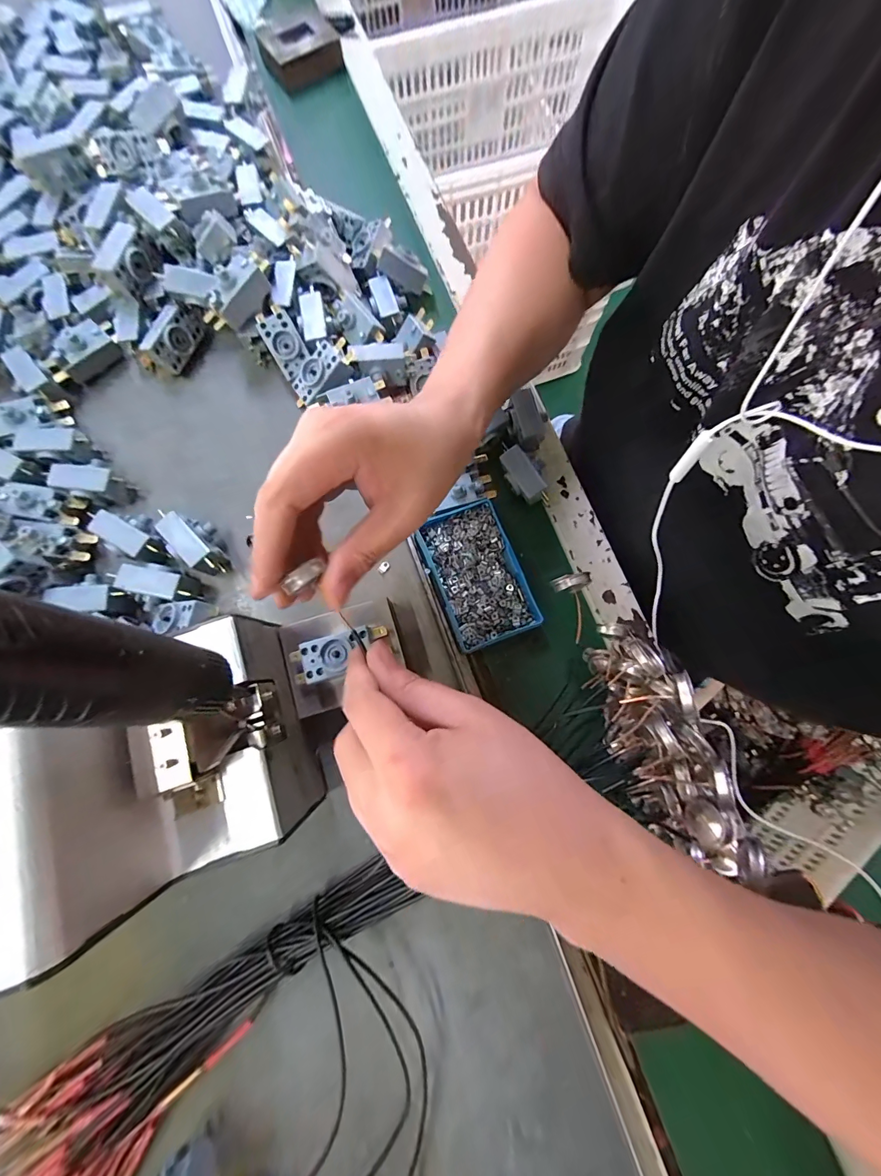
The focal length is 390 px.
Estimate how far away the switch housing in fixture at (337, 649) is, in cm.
27.0
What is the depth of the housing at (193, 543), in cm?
30.8
